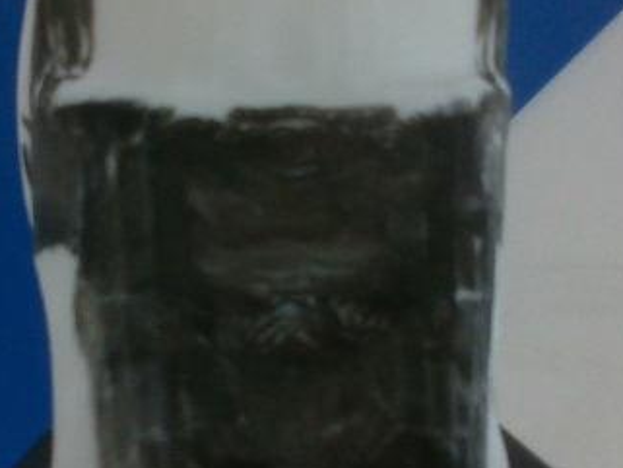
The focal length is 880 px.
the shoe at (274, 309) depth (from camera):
74 mm
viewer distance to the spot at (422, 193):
81 mm
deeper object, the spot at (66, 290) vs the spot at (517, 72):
the spot at (517, 72)
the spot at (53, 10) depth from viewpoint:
82 mm
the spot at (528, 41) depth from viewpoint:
201 mm
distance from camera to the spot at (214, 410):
72 mm
